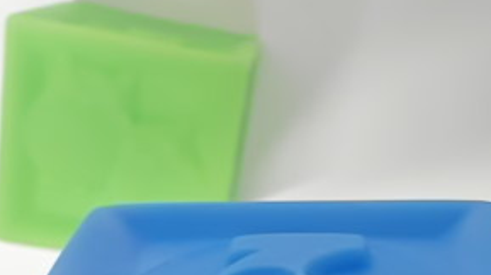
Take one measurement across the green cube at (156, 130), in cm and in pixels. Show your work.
Real size ≈ 5.6 cm
Opposite edges: (3, 120), (243, 136)
Size in the image = √((243 - 3)² + (136 - 120)²) = 241 px
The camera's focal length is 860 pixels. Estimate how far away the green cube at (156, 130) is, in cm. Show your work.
Depth = focal length · real size / size in the image = 860 · 5.6 / 241 = 20.0 cm
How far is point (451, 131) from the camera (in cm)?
25.0
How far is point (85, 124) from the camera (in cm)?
20.0
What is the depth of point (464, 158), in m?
0.253
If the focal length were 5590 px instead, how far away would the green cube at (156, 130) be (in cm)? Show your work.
Depth = focal length · real size / size in the image = 5590 · 5.6 / 241 = 129.9 cm
